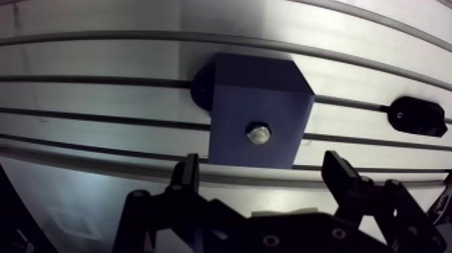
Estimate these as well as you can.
To grasp the blue block, the gripper must open about 0.073 meters.
The blue block located at (259,118) and the black fixture located at (417,116) sit about 0.217 meters from each other.
The black fixture appears at a camera distance of 0.242 meters.
